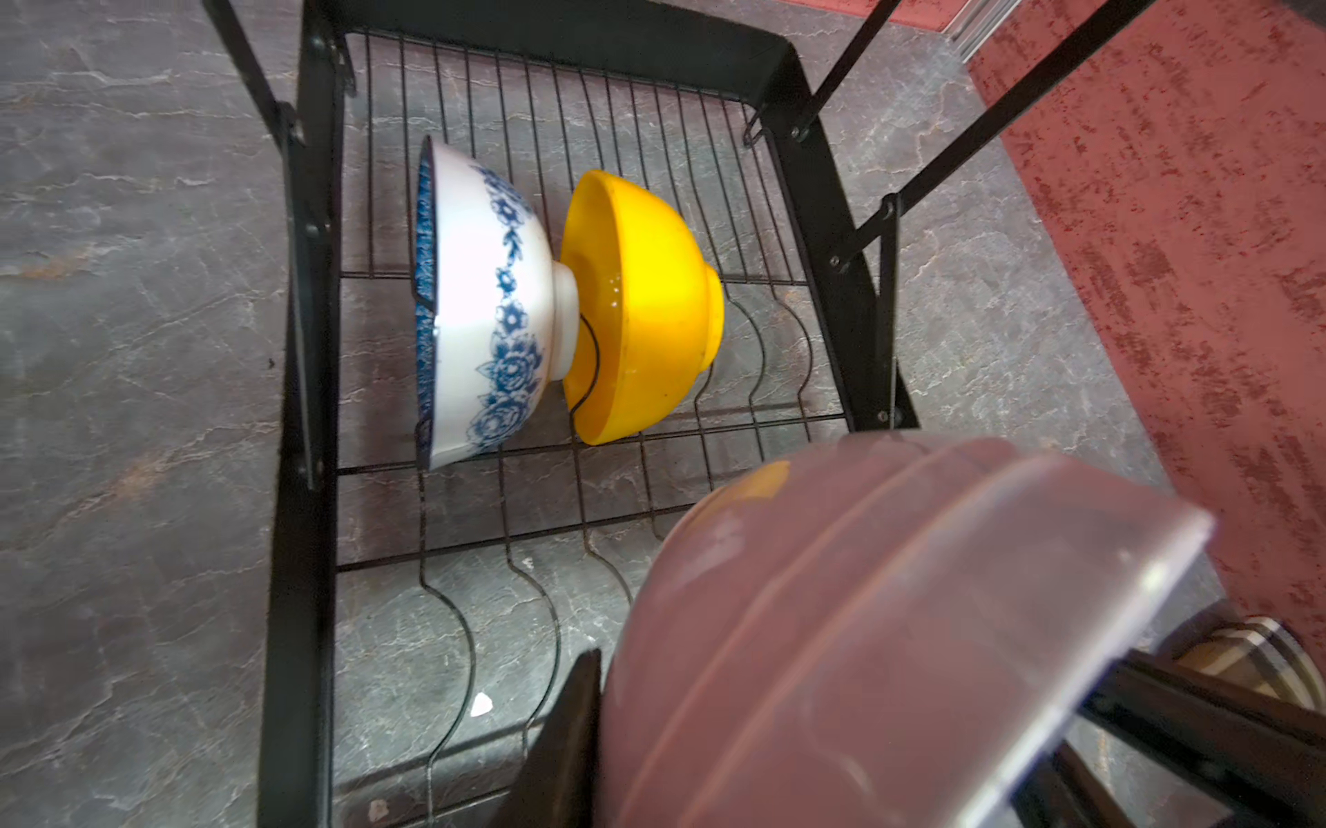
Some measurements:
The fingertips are 151 mm off the table.
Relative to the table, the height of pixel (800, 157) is 49 mm.
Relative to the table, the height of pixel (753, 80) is 43 mm.
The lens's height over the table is 251 mm.
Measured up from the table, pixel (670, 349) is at 101 mm.
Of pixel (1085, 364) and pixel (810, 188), pixel (1085, 364) is lower.
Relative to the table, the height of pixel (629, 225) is 118 mm.
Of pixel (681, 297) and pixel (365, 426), pixel (681, 297) is higher.
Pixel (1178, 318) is 30 mm above the table.
